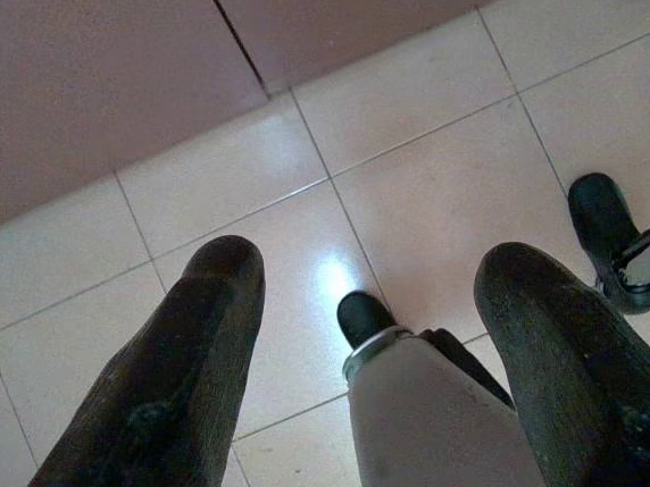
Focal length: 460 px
Question: Please tell me the depth of point (x=321, y=114) as seen from the camera. [centimeters]
Answer: 64.6 cm.

Question: Which of these is closer to the viewer: point (x=280, y=483) or point (x=342, y=36)?
Answer: Point (x=342, y=36).

Question: Which is nearest the camera out of point (x=84, y=259) and point (x=53, y=60)?
Answer: Point (x=53, y=60).

Question: how far away is point (x=231, y=184) from the camera in this shot
[centimeters]
Answer: 66.4 cm.

Question: If I'm looking through this camera, how far away is point (x=359, y=304)? [centimeters]
Answer: 64.4 cm.

